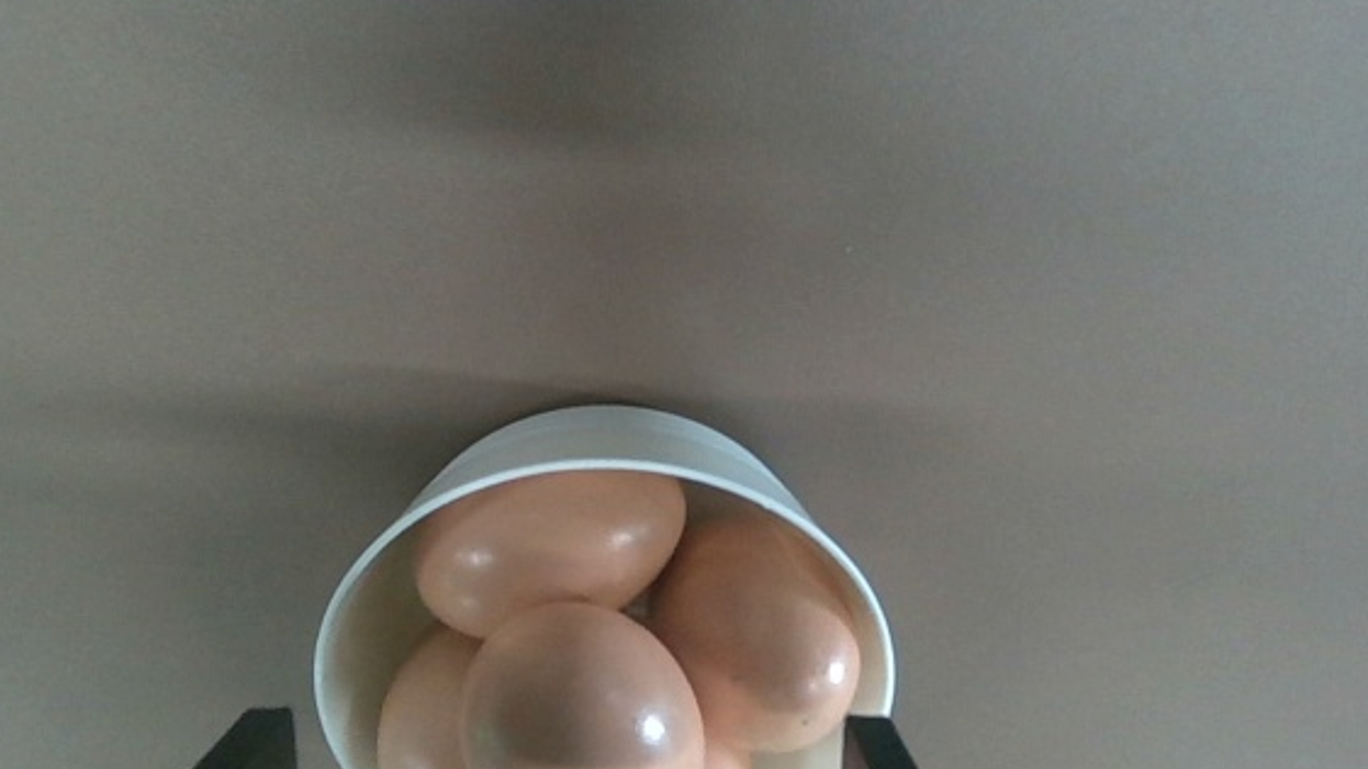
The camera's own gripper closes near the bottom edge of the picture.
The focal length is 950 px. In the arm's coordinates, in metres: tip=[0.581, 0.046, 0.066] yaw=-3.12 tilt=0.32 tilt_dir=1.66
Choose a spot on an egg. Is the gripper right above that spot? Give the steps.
Egg: at (582, 738)
Going straight down, the gripper lands at: (579, 724)
Error right in the image: about 0.000 m
Error up in the image: about -0.003 m
Image right, in the arm's axes = (cos(yaw), sin(yaw)) = (cos(-3.12), sin(-3.12)) = (-1.000, -0.022)
Image up, in the arm's axes = (-sin(yaw), cos(yaw)) = (0.022, -1.000)
Move = error right * image right + error up * image up = 0.000 * (-1.000, -0.022) + (-0.003) * (0.022, -1.000) = (0.000, 0.003) m
New position = tip + move = (0.581, 0.046) + (0.000, 0.003) = (0.581, 0.049) m
Length of the move = sqrt(0.000^2 + 0.003^2) = 0.003 m
Lined up (within 0.02 m)? 0.003 < 0.02, so yes
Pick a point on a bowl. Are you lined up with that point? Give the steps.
Bowl: at (373, 624)
Going straight down, the gripper lands at: (579, 724)
Error right in the image: about -0.046 m
Error up in the image: about -0.007 m (measured in the arm's xy plane; from this camera angle, the point appears above the landing spot)
Image right, in the arm's axes = (cos(yaw), sin(yaw)) = (cos(-3.12), sin(-3.12)) = (-1.000, -0.022)
Image up, in the arm's axes = (-sin(yaw), cos(yaw)) = (0.022, -1.000)
Move = error right * image right + error up * image up = -0.046 * (-1.000, -0.022) + (-0.007) * (0.022, -1.000) = (0.046, 0.008) m
New position = tip + move = (0.581, 0.046) + (0.046, 0.008) = (0.627, 0.054) m
Length of the move = sqrt(0.046^2 + 0.008^2) = 0.047 m
Lined up (within 0.02 m)? 0.047 >= 0.02, so no
